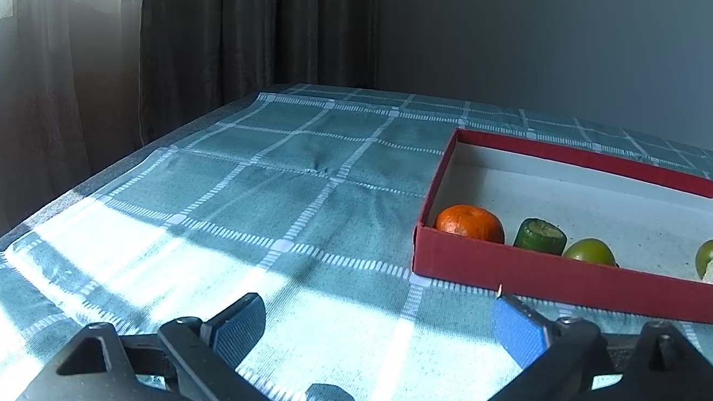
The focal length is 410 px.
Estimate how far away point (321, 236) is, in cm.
26.6
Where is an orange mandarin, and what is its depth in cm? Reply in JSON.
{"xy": [469, 222], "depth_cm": 22.9}
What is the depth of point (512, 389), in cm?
6.8
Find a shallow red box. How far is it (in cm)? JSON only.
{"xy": [581, 276], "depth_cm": 20.2}
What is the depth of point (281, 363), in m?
0.170
